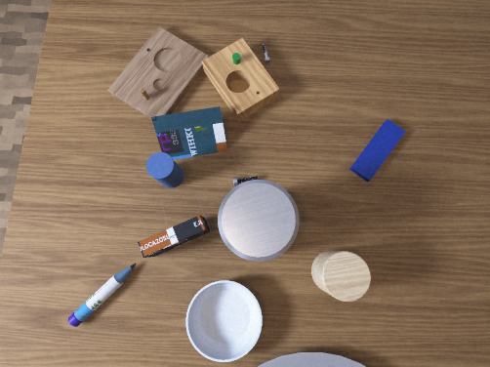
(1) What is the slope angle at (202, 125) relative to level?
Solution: 46 degrees
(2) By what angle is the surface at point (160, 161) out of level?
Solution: 0 degrees
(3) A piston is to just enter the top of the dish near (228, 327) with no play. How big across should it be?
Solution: 79 mm
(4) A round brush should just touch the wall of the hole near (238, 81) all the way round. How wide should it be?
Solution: 31 mm
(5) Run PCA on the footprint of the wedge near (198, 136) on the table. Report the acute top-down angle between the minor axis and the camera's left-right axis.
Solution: 85 degrees
